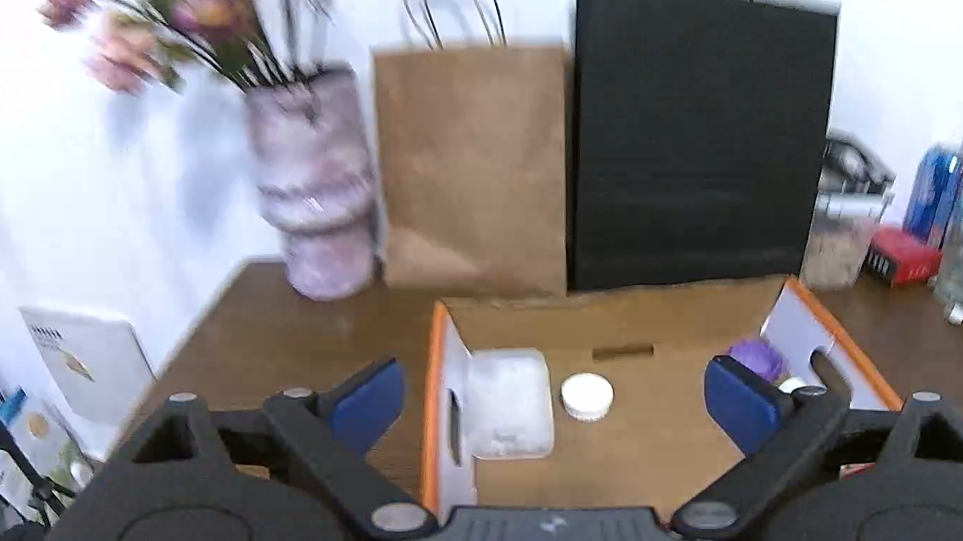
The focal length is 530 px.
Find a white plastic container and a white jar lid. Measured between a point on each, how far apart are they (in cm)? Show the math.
White plastic container: pixel (509, 423), depth: about 36.6 cm
White jar lid: pixel (588, 395), depth: about 41.1 cm
Difference in the image plane: about 6.0 cm
Depth difference = 41.1 - 36.6 = 4.5 cm
Straight-line distance = sqrt(difference in the image plane^2 + depth difference^2) = sqrt(6.0^2 + 4.5^2) = 7.5 cm
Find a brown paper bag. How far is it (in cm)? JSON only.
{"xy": [470, 120], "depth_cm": 51.6}
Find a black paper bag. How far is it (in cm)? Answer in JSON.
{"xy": [702, 101], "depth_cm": 46.4}
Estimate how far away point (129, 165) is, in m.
0.577
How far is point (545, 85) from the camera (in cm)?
49.9
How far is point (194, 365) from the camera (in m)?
0.434
